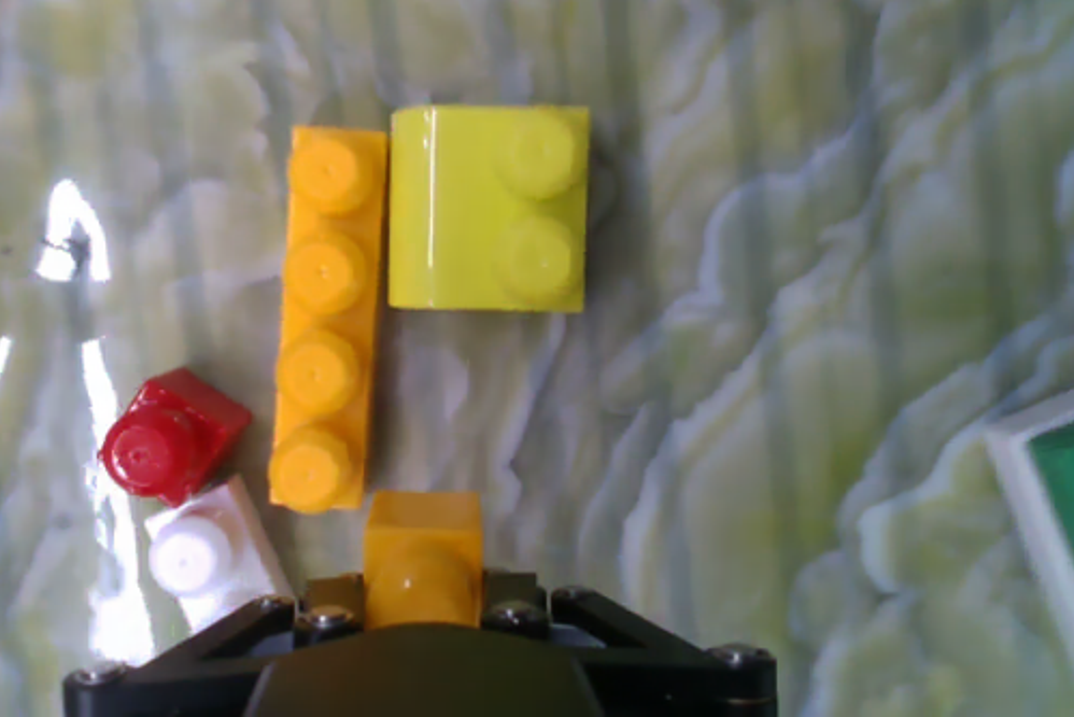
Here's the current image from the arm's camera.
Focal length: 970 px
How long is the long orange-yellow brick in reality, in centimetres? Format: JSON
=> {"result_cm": 11.9}
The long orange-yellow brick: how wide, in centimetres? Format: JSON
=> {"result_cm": 3.1}
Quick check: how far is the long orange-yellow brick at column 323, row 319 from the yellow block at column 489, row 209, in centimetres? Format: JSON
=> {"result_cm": 6.4}
